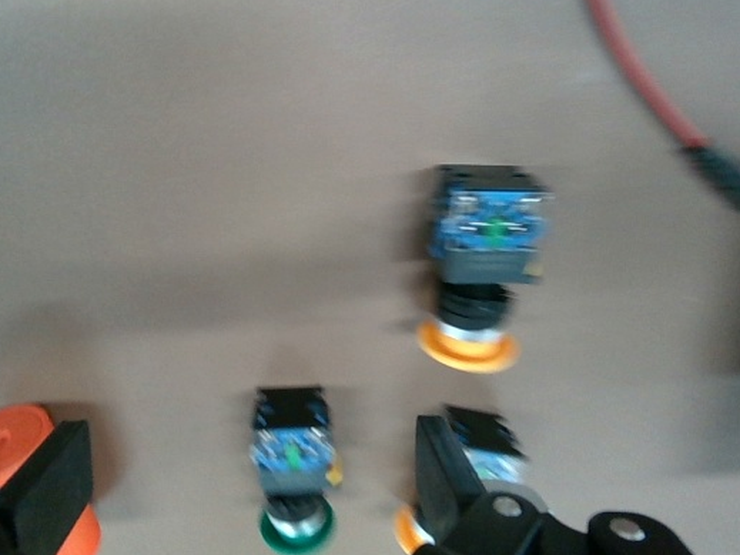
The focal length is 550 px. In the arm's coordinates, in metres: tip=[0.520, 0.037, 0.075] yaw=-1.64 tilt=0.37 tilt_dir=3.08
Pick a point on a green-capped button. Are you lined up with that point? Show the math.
Green-capped button: pixel (294, 458)
Where the gripper would land: (265, 280)
Gap right in the picture ≈ 0.011 m
Gap up in the picture ≈ -0.075 m
Picture right, in the arm's axes = (cos(yaw), sin(yaw)) = (cos(-1.64), sin(-1.64)) = (-0.069, -0.998)
Picture up, in the arm's axes = (-sin(yaw), cos(yaw)) = (0.998, -0.069)
Move = gap right · picture right + gap up · picture up = 0.011 · (-0.069, -0.998) + (-0.075) · (0.998, -0.069) = (-0.076, -0.006) m
New position = tip + move = (0.520, 0.037) + (-0.076, -0.006) = (0.444, 0.031) m
Length of the move = √((-0.076)² + (-0.006)²) = 0.076 m
Lined up (within 0.02 m)? 0.076 ≥ 0.02, so no
